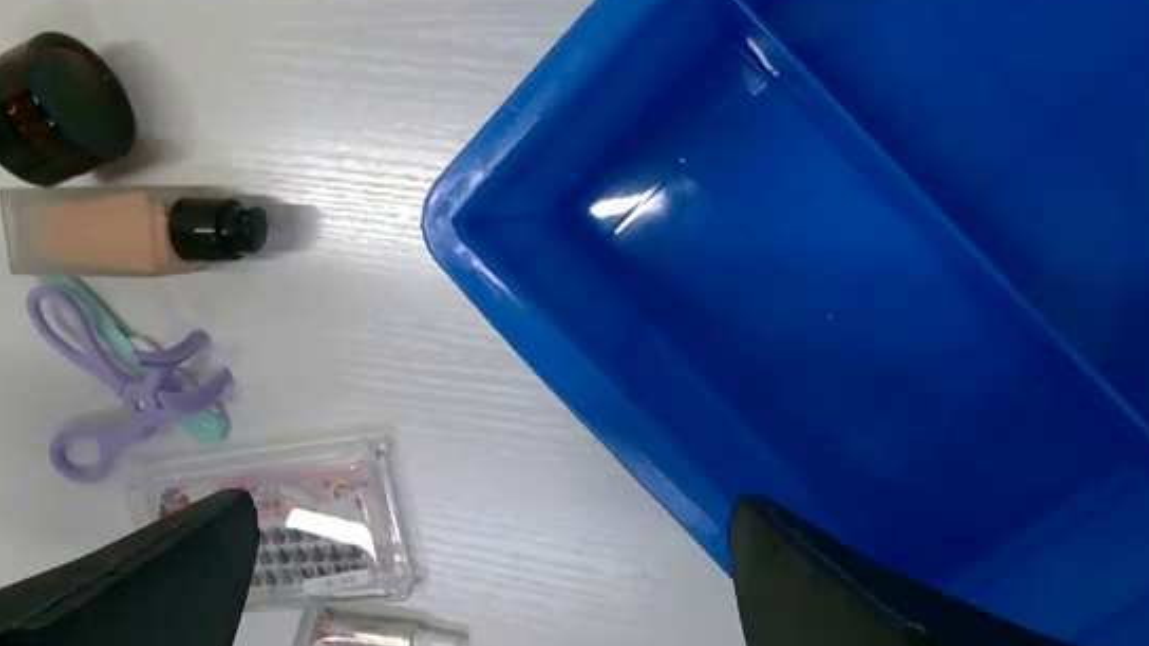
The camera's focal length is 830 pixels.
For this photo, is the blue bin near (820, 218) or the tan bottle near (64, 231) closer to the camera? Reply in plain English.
Should be the blue bin.
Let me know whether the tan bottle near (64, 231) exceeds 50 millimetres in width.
no
